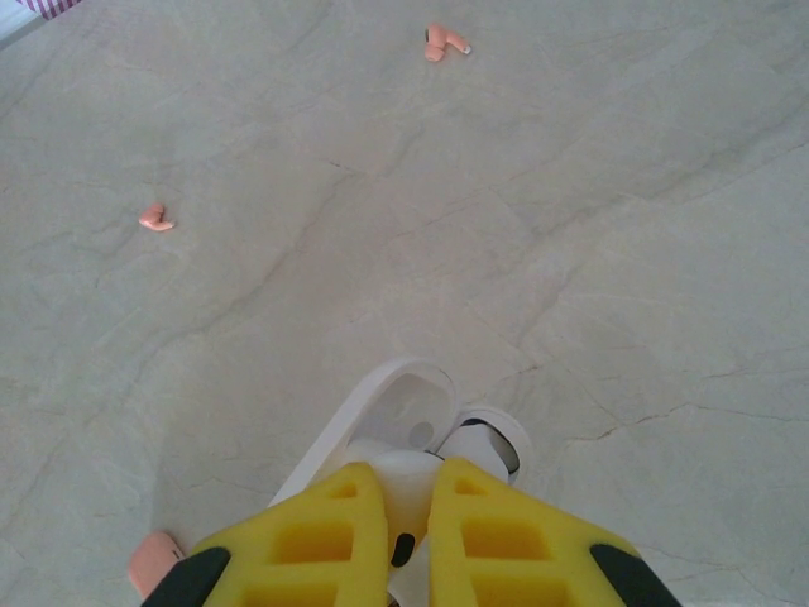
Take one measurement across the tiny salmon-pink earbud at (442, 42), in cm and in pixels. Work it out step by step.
Physical span: about 2.7 cm
Endpoints: (426, 42), (467, 42)
Span in pixels = 467 - 426 = 41 px
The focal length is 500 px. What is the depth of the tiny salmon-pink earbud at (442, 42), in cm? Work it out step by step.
Distance from the camera = focal length * physical span / span in pixels = 500 * 2.7 / 41 = 32.9 cm
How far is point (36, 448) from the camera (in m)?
0.47
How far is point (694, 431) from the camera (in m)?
0.27
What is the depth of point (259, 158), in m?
0.39
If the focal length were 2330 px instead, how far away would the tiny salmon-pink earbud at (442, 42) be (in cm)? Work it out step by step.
Distance from the camera = focal length * physical span / span in pixels = 2330 * 2.7 / 41 = 153.4 cm
